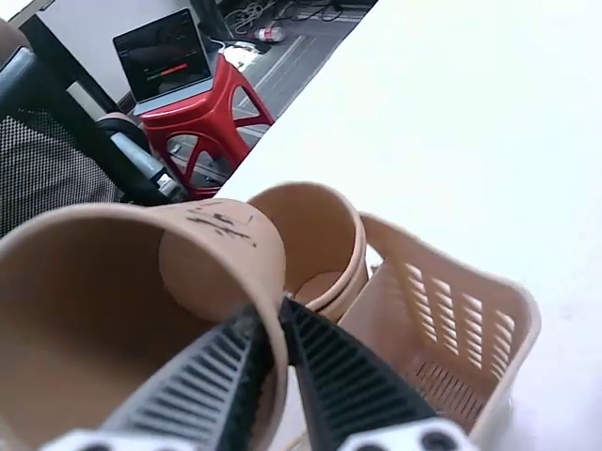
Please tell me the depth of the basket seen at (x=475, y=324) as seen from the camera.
Depth: 218 millimeters.

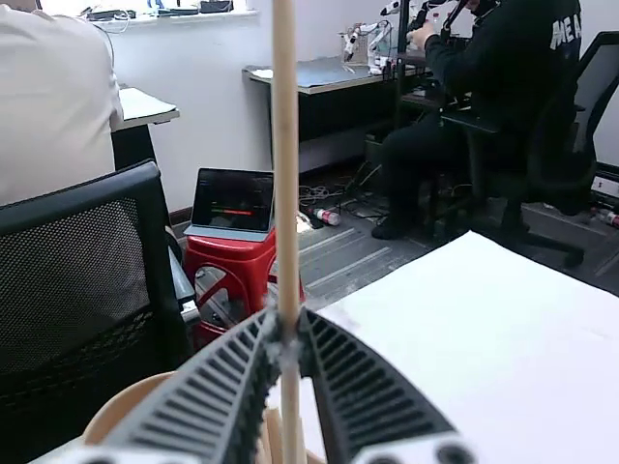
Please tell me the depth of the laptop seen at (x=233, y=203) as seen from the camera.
Depth: 1230 millimeters.

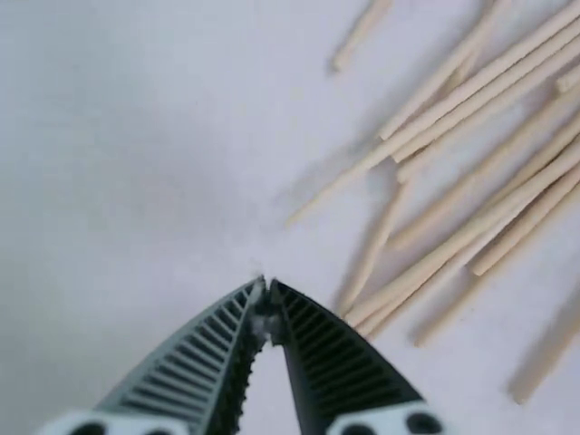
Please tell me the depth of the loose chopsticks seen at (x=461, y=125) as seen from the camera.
Depth: 170 millimeters.

